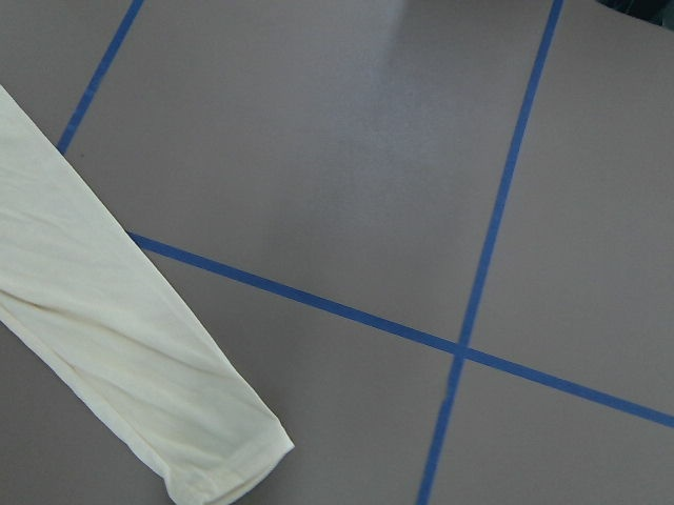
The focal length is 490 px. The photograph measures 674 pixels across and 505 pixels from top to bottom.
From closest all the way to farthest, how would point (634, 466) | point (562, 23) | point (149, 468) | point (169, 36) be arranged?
point (149, 468) → point (634, 466) → point (169, 36) → point (562, 23)

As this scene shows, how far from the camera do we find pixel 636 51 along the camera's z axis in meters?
0.515

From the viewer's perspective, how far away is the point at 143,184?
44.4 centimetres

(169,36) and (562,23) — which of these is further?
(562,23)

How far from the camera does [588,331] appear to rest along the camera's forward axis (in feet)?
1.467

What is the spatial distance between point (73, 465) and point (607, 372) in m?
0.464

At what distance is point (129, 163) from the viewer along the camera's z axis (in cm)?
44.7

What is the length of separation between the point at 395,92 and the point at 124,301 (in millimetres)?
320

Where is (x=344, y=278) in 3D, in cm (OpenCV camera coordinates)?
(0.6, 2.5, 44.0)

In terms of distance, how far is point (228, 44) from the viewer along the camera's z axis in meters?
0.479

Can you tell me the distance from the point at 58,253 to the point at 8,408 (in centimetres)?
13.3

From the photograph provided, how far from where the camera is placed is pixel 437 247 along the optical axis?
45.3 centimetres

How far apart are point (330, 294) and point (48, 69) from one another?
34.1 cm

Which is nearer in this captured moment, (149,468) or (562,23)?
(149,468)

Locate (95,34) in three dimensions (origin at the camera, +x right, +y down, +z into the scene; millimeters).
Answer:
(-236, -210, 471)

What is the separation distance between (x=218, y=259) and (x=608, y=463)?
38.7 centimetres

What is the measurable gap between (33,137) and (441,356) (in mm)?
420

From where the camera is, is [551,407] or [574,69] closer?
[551,407]

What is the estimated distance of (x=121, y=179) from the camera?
0.443 meters

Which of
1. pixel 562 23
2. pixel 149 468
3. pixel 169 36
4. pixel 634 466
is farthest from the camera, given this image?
pixel 562 23

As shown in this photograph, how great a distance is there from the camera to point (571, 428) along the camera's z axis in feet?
1.404

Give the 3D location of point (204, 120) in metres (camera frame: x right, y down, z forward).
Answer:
(-0.126, -0.124, 0.461)

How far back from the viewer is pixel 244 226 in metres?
0.443
